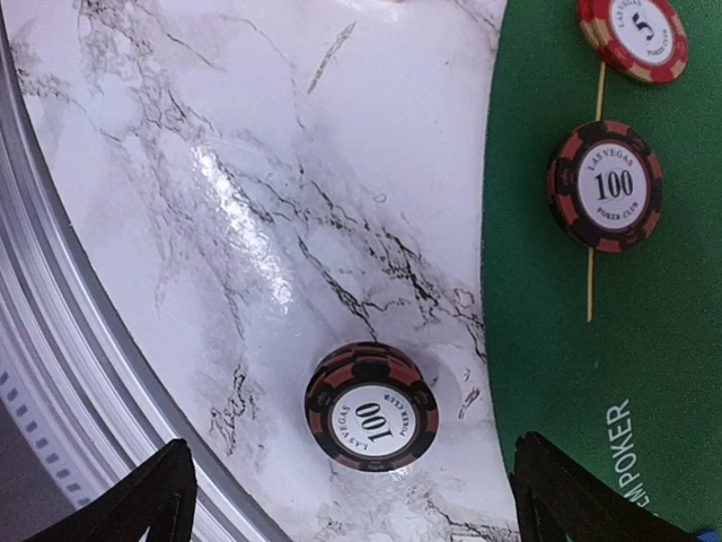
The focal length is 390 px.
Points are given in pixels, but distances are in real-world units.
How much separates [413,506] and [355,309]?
0.085 meters

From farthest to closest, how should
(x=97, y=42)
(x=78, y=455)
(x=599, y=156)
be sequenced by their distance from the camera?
(x=78, y=455) → (x=97, y=42) → (x=599, y=156)

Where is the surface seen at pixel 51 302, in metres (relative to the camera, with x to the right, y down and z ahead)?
(-0.138, 0.015, 0.141)

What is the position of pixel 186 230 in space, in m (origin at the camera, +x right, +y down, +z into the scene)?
(-0.057, -0.013, 0.126)

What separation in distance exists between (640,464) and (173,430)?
0.199 meters

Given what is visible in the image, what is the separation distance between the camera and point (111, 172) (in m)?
0.127

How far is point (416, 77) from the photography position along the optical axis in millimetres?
110

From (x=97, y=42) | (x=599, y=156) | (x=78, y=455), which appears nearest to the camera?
(x=599, y=156)

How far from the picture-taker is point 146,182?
126 mm

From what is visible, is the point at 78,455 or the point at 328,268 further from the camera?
the point at 78,455

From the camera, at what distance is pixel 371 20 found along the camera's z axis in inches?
4.26

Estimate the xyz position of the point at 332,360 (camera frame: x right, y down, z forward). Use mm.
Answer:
(-6, 29, 119)

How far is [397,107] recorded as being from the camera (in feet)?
0.368

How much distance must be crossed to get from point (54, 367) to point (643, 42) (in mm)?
276

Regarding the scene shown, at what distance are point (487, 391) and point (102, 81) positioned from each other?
188 millimetres

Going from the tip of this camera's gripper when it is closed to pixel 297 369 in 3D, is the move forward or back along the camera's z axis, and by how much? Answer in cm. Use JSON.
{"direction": "forward", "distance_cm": 3.6}

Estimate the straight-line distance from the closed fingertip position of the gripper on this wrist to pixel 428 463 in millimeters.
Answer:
50

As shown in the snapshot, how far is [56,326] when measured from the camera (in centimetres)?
14.3

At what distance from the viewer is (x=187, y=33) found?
11.5 cm

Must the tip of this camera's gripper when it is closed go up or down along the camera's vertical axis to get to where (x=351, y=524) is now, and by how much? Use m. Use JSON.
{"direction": "down", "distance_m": 0.055}

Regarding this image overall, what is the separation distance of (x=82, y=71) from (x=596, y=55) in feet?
0.645

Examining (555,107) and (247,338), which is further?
(247,338)

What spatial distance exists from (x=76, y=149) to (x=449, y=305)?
0.515ft

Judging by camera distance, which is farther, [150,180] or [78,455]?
[78,455]

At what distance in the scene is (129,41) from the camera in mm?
118

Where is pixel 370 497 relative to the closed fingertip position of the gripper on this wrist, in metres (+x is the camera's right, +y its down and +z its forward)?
(0.006, 0.038, 0.042)

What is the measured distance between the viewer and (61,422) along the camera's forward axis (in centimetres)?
15.3
